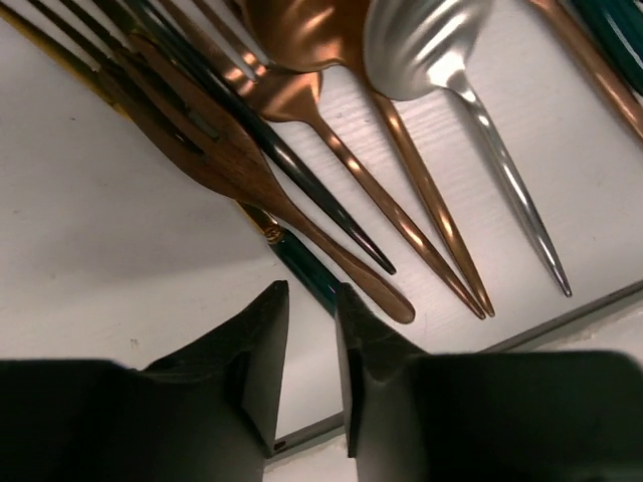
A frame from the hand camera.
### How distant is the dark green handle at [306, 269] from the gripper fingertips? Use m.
0.021 metres

